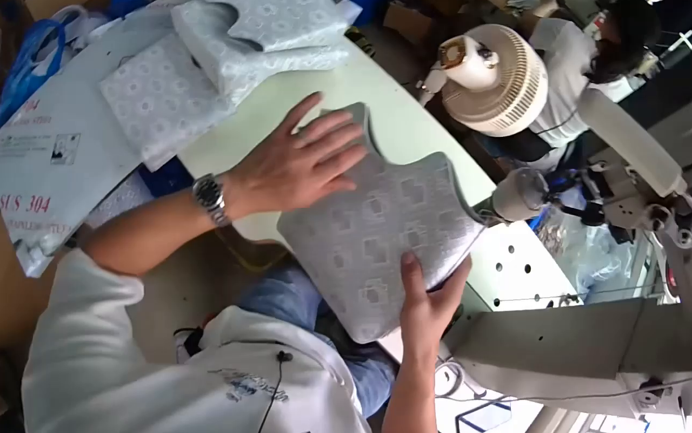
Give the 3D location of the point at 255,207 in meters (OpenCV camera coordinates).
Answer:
(-0.103, -0.010, 0.368)

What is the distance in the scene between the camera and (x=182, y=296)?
1.333 metres

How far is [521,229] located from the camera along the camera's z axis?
2.715ft

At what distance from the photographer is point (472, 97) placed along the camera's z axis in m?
0.834

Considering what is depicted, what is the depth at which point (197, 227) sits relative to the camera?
361mm

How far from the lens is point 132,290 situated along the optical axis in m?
0.306

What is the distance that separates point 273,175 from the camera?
353mm

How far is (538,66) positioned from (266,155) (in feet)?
2.670

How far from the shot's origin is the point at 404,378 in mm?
394

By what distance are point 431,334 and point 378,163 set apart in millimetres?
235

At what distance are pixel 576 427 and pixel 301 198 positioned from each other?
88.8 cm

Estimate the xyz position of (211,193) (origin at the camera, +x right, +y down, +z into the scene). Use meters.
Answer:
(-0.151, -0.026, 0.351)

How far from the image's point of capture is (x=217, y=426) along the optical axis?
0.203m

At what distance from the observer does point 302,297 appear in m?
0.720

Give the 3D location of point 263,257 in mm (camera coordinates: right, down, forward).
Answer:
(-271, 137, 1074)
